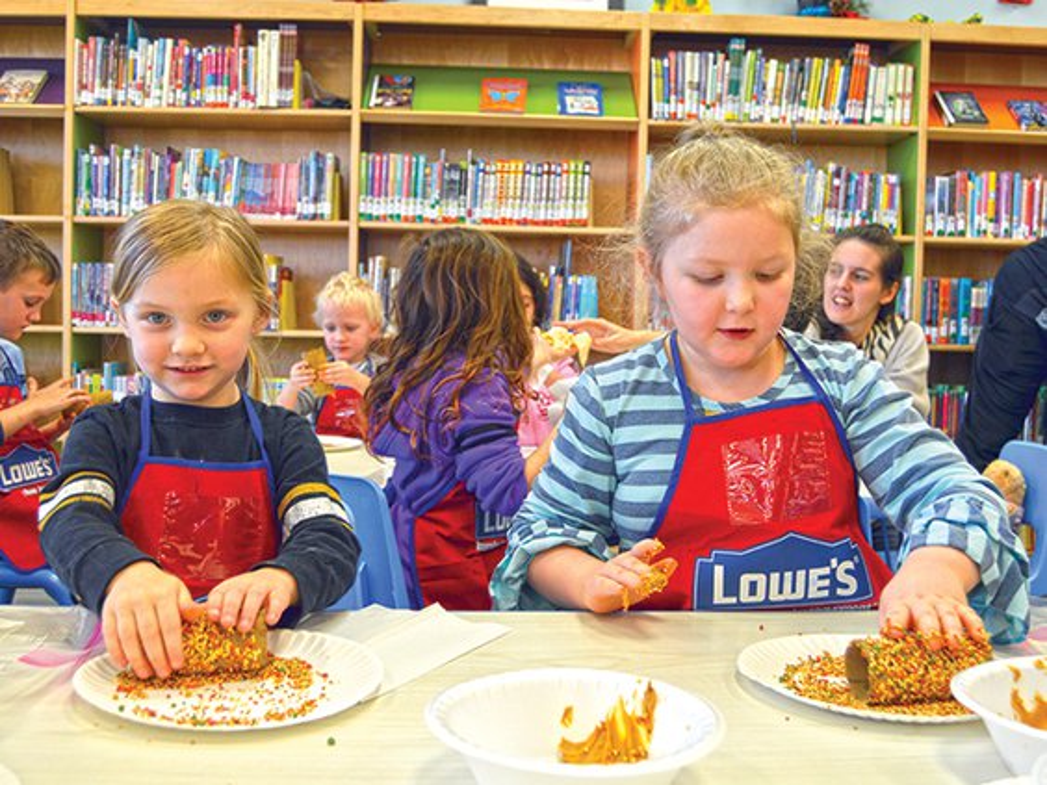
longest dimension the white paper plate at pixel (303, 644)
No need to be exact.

Approximately 0.2 metres.

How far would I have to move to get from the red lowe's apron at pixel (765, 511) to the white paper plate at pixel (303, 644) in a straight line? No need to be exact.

Approximately 0.5 metres.

